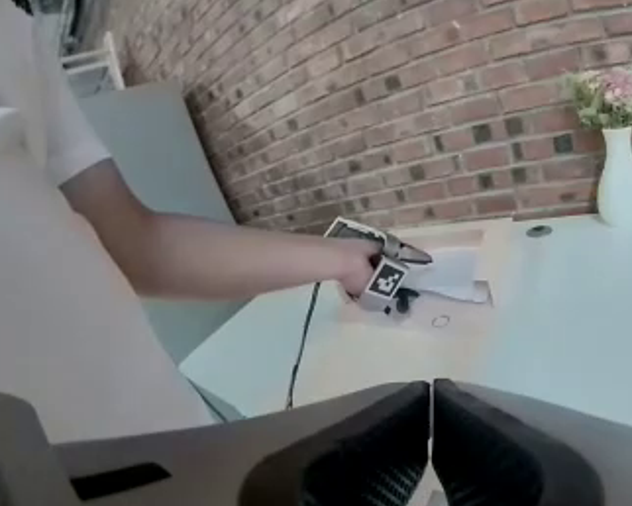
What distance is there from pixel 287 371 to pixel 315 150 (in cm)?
72.5

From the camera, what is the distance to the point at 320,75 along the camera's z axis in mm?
866

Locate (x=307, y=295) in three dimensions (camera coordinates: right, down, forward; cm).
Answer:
(-2.7, 11.9, 86.6)

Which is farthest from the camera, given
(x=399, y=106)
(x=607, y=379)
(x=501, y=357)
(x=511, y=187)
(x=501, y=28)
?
(x=399, y=106)

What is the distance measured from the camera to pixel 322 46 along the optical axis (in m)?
0.81

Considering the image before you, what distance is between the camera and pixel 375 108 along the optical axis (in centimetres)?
80.1

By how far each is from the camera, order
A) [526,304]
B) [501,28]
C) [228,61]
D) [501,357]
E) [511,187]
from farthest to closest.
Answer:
[228,61] > [511,187] > [501,28] > [526,304] > [501,357]

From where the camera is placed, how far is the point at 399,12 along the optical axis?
2.041ft

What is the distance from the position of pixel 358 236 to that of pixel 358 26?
64.0 cm

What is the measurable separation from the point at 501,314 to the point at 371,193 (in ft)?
2.04

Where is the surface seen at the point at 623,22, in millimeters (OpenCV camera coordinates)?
(602, -511, 294)

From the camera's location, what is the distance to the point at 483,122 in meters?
0.62

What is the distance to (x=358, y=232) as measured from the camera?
51.0 centimetres

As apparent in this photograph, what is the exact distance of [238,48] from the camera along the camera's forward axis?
3.371 ft

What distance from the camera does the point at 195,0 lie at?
106.6 centimetres

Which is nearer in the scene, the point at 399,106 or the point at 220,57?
the point at 399,106

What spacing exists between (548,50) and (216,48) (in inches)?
46.96

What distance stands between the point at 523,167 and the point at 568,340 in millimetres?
487

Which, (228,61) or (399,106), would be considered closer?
(399,106)

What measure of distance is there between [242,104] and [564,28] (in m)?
1.12

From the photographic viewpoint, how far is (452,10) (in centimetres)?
53.6

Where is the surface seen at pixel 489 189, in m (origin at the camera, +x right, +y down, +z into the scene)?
(0.461, -0.175, 0.695)

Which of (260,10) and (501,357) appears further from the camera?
(260,10)
